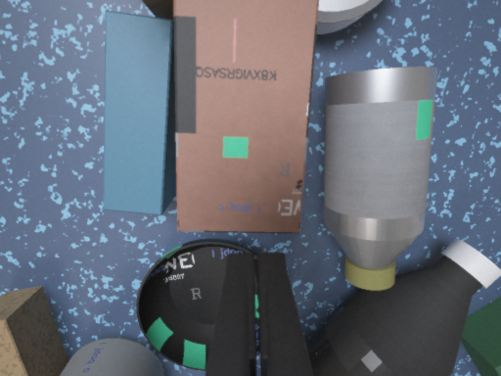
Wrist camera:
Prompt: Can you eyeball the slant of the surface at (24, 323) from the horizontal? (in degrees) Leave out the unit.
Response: 90

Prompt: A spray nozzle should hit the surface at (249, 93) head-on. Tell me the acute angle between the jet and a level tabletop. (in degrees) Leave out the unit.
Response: 90

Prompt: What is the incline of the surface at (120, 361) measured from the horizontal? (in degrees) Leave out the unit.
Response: 90

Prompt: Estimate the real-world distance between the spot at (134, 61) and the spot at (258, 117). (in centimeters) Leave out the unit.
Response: 8.7

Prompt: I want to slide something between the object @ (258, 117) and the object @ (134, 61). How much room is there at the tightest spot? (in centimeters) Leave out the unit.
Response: 1.2

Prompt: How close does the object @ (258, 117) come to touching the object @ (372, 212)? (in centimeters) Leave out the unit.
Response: 2.8

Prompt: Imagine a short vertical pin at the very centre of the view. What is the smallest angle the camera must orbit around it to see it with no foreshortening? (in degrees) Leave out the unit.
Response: 76

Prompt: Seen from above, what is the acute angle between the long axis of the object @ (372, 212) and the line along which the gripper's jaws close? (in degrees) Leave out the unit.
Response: 88

